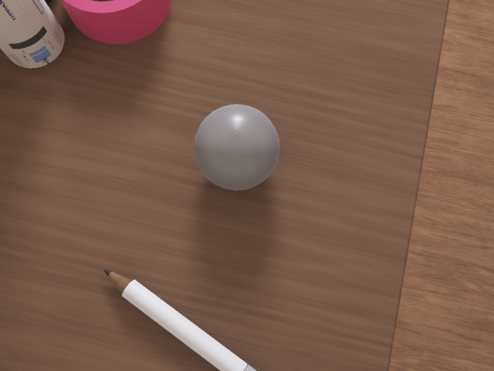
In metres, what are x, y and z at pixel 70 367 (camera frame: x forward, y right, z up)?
(0.390, -0.134, -0.138)

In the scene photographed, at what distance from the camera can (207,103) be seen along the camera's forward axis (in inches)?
17.55

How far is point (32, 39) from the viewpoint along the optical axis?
1.361ft

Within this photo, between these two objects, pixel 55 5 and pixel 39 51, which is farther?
pixel 55 5

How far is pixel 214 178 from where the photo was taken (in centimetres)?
38.4

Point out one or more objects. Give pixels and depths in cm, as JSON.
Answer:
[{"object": "ball", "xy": [236, 147], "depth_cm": 36.7}]

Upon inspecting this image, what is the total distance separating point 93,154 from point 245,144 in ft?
0.476

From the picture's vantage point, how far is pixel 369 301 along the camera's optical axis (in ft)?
1.319

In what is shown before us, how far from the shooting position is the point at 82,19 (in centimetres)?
43.2

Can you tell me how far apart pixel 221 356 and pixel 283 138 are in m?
0.183

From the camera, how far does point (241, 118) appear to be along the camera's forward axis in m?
0.373

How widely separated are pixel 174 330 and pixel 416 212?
1095 millimetres

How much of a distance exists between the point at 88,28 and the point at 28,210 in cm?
16.3

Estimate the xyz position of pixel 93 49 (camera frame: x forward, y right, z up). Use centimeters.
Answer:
(46.0, -13.7, 12.1)

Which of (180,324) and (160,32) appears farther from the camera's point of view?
(160,32)

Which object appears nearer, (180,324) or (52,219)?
(180,324)

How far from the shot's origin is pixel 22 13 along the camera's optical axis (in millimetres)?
387

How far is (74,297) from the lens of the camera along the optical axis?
0.404m
